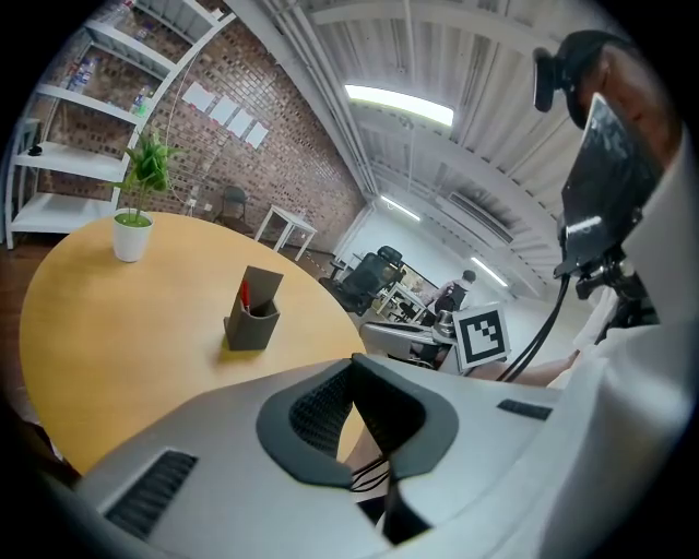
**Question:** Locate any holder and estimate the distance from the camera (meters). If it isn't there, say 'NOT_FOUND'.
**Answer:** column 255, row 318, 0.3 m

**Question:** Depth to the spot at pixel column 468, row 156, please. Round it.
**Answer:** 1.6 m

**Question:** Is a marker in the frame?
**Answer:** yes

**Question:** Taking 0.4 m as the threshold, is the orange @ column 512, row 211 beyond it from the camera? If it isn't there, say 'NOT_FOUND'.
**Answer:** NOT_FOUND

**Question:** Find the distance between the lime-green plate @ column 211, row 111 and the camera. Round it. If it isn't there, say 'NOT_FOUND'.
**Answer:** NOT_FOUND

